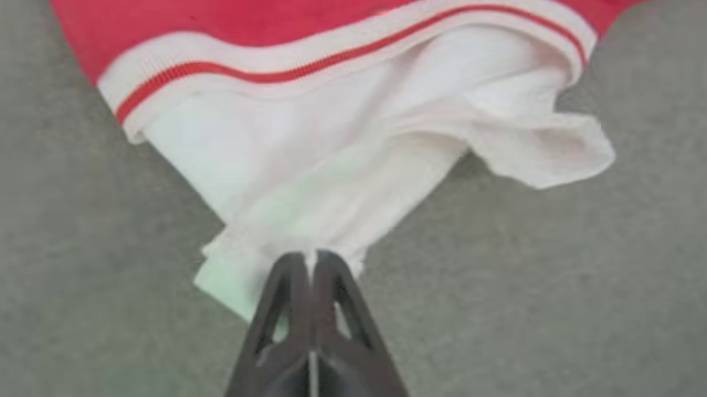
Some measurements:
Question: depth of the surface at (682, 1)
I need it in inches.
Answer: 8 inches

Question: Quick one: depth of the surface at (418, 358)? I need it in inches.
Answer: 7 inches

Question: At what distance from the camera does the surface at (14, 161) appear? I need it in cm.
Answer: 16 centimeters

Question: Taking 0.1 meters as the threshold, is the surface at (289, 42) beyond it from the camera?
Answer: yep

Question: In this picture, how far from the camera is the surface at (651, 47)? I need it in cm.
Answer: 20 centimeters

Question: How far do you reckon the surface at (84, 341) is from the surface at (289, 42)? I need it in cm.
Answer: 11 centimeters

